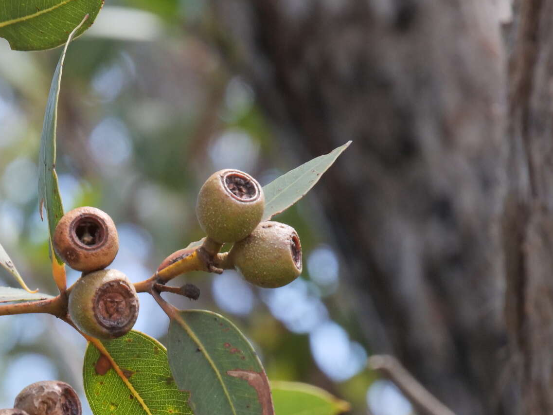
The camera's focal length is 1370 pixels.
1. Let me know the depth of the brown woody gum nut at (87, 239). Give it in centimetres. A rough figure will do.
28
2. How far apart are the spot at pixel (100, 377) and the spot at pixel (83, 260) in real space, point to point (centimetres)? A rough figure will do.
4
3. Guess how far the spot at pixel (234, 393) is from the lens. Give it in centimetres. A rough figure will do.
28
